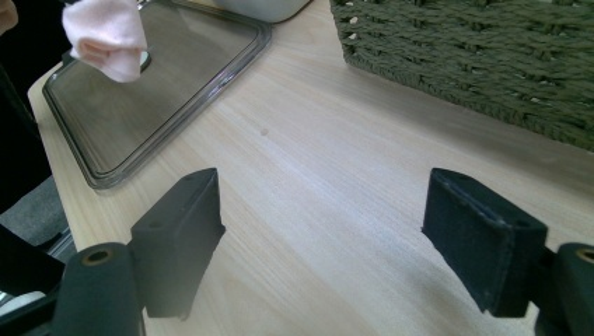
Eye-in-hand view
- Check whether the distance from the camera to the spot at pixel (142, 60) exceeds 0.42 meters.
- No.
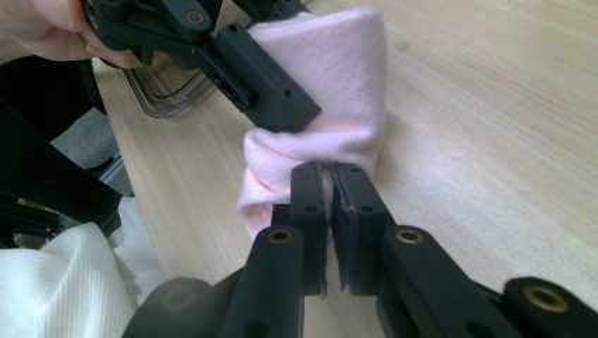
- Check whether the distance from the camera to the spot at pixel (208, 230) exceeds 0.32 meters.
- No.
